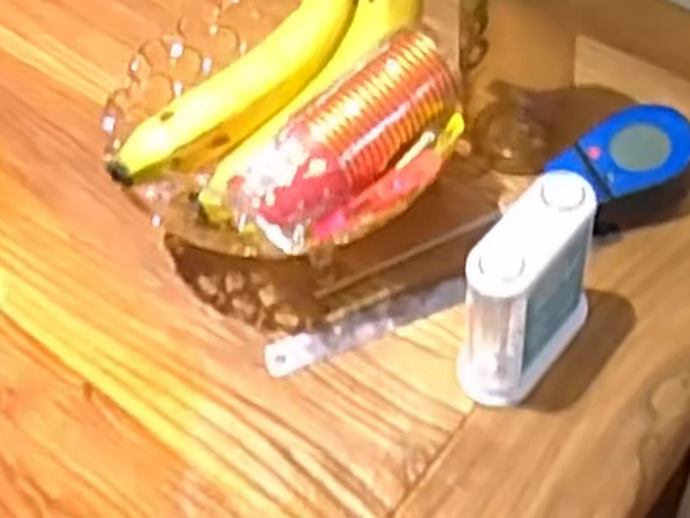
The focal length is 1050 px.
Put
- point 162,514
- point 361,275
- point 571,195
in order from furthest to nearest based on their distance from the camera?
point 361,275 → point 162,514 → point 571,195

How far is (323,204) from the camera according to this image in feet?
1.828

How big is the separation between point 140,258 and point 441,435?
0.220 m

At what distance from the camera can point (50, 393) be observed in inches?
24.01

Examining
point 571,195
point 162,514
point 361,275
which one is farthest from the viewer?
point 361,275

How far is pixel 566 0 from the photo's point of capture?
110.7 cm

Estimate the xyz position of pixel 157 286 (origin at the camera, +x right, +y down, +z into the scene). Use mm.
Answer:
(-110, 16, 646)

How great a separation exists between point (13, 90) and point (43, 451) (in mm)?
286

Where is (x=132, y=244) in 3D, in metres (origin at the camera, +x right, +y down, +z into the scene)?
(-0.129, -0.010, 0.667)

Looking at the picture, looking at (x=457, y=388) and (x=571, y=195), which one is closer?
(x=571, y=195)

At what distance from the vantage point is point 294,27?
2.029ft

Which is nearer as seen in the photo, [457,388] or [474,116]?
[457,388]

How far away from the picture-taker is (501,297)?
0.486m

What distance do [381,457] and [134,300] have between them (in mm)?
180

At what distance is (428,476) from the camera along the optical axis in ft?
1.834

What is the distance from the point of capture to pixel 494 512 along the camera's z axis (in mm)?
542

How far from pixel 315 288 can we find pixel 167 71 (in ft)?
0.523

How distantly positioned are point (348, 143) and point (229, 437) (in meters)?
0.171

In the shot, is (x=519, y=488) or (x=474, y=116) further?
(x=474, y=116)

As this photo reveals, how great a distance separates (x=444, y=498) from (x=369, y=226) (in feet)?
0.489

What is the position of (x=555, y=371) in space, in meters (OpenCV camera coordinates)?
(0.117, 0.062, 0.578)

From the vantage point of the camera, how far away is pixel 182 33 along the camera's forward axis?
2.146ft

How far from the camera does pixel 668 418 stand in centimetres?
56.0
